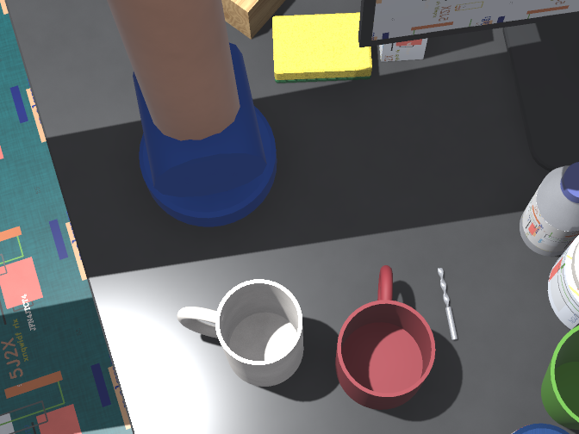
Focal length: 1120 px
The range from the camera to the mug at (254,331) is nine hundred fifty-eight millimetres.
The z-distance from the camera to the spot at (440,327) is nine hundred sixty millimetres.
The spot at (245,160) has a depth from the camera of eight hundred seventy-four millimetres.
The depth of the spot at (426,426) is nine hundred thirty-five millimetres.
